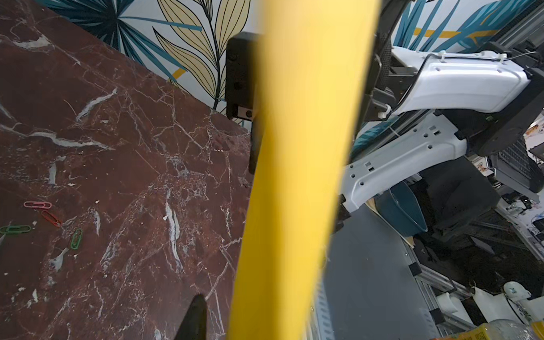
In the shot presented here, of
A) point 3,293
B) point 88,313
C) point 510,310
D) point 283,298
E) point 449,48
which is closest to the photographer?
point 283,298

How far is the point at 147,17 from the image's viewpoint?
22.14 inches

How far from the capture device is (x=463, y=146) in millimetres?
432

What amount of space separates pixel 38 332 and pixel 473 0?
896 millimetres

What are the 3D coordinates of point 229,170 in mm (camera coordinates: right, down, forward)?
(-97, 0, 591)

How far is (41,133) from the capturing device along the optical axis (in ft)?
1.13

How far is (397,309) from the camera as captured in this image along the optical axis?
696 mm

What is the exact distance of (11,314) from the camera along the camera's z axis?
0.23m

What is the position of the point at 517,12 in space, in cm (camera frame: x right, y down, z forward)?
(52.1, -32.3, 64.5)

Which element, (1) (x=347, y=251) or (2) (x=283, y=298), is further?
(1) (x=347, y=251)

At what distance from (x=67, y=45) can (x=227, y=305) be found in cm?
54.3

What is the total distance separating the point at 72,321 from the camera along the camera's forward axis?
0.874 ft

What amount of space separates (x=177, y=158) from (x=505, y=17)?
0.76 m

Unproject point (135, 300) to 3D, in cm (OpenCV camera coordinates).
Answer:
(-16.9, 15.0, 32.0)

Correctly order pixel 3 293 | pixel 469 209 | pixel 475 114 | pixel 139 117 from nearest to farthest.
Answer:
pixel 3 293 → pixel 475 114 → pixel 139 117 → pixel 469 209

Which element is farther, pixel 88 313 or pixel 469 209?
pixel 469 209

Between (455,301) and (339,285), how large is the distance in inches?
20.63

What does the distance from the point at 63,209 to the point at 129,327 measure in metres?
0.16

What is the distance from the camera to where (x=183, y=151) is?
525mm

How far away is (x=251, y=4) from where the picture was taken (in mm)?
571

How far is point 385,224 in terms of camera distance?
0.94 meters

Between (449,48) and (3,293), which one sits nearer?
(3,293)

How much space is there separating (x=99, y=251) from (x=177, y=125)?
0.30 m
